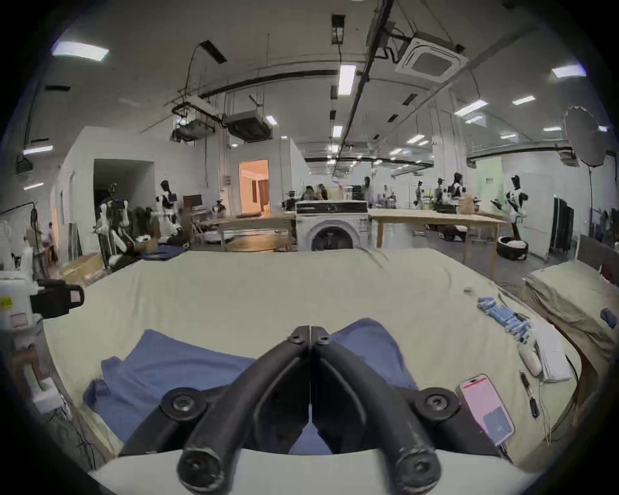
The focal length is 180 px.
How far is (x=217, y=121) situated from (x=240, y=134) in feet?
3.040

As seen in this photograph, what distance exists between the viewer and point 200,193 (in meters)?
5.376

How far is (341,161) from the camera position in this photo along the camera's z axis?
7215mm

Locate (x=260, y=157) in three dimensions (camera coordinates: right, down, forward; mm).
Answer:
(-1732, -3173, 5840)

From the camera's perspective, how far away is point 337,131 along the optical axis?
6.127 m

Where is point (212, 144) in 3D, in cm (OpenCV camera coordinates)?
(-331.7, -352.1, 506.1)

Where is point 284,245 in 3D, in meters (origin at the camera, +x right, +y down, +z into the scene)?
(-0.247, -0.024, 1.784)

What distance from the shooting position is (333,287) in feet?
1.998

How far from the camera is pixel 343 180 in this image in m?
7.466

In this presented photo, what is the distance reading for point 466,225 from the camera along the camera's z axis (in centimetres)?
130.2

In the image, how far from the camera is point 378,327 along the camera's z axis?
366 mm

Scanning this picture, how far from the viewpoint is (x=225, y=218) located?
1767 mm

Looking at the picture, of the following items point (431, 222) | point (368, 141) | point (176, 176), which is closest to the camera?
point (431, 222)

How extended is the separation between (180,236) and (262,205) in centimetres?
406.7

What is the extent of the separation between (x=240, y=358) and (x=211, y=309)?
0.231 m

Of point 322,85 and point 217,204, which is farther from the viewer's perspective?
point 322,85

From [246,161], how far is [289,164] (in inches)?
60.88

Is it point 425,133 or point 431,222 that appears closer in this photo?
point 431,222

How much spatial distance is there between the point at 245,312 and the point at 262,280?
21.8cm

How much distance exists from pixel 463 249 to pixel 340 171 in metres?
5.945

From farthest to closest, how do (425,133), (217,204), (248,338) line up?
1. (425,133)
2. (217,204)
3. (248,338)

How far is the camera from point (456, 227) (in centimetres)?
313.8

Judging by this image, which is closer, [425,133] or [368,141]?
[425,133]
